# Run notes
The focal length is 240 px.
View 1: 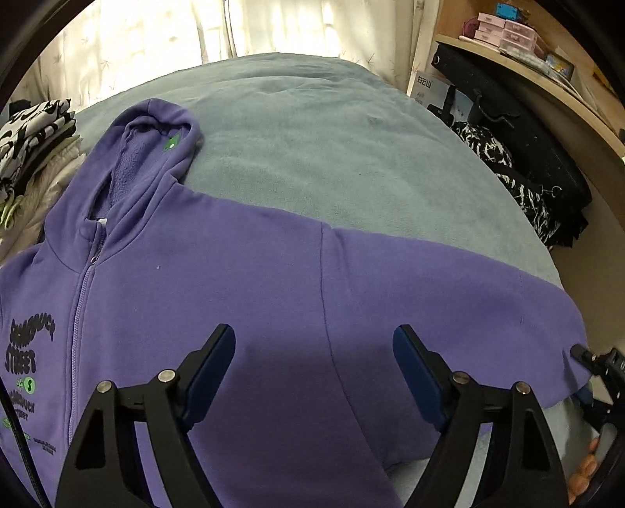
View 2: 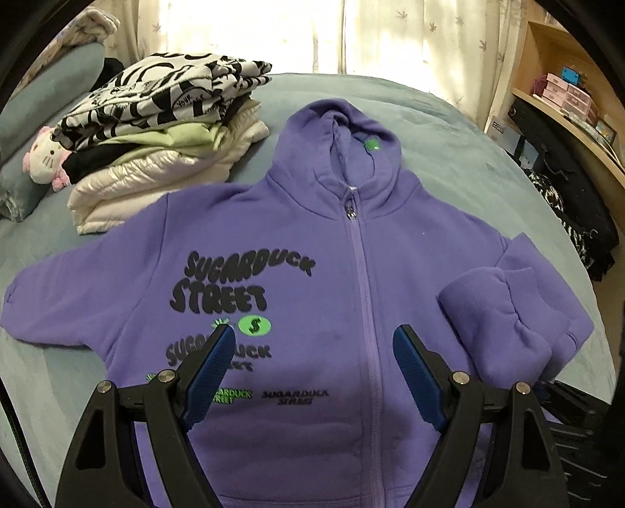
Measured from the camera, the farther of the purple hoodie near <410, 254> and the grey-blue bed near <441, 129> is the grey-blue bed.
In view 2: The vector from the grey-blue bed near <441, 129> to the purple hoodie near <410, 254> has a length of 53 centimeters.
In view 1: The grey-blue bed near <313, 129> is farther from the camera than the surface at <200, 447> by 22 centimeters.
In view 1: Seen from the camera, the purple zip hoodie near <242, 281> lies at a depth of 18 centimeters.
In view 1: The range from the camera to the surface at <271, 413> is 13 centimeters.
